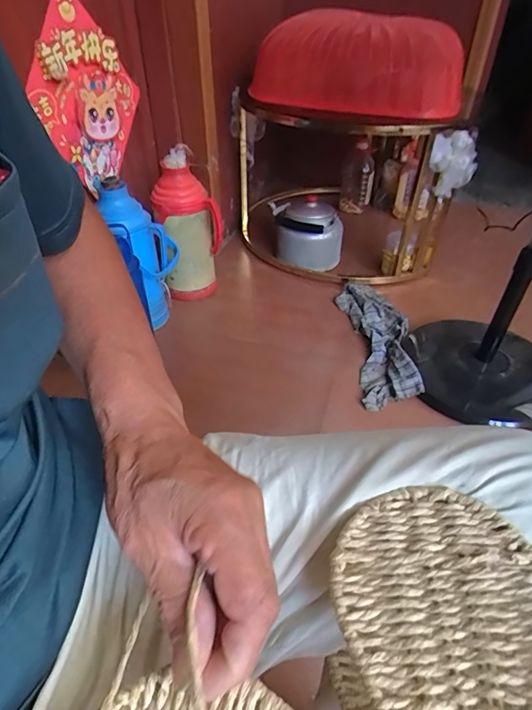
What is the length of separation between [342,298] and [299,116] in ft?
1.701

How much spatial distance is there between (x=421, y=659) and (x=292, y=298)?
1.196m

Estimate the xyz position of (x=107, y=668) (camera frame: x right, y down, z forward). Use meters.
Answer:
(-0.094, 0.186, 0.259)

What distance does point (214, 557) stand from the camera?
0.202m

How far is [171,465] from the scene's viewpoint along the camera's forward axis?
0.759 feet

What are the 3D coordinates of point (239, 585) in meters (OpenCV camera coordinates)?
(-0.012, 0.102, 0.194)

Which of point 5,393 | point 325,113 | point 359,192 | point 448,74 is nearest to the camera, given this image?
point 5,393

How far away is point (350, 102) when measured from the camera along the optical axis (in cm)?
113.8

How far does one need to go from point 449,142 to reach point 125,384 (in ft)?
3.682

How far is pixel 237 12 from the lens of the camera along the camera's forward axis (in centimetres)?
136.5

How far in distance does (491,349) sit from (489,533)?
2.816 ft

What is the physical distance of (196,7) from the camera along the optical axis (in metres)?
1.026

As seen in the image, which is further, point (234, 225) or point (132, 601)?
point (234, 225)

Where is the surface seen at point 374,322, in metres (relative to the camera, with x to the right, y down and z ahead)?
(0.299, -0.091, 1.208)

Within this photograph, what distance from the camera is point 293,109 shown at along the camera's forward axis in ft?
3.977

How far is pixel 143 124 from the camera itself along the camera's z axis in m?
1.224

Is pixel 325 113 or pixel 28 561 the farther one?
pixel 325 113

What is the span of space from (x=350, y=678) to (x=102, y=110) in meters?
1.155

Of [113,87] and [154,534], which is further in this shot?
[113,87]

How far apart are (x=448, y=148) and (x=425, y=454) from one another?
1057 mm

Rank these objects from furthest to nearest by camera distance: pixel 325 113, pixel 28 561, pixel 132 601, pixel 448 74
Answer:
1. pixel 325 113
2. pixel 448 74
3. pixel 132 601
4. pixel 28 561

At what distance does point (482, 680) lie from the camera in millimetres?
201

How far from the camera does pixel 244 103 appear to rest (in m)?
1.280
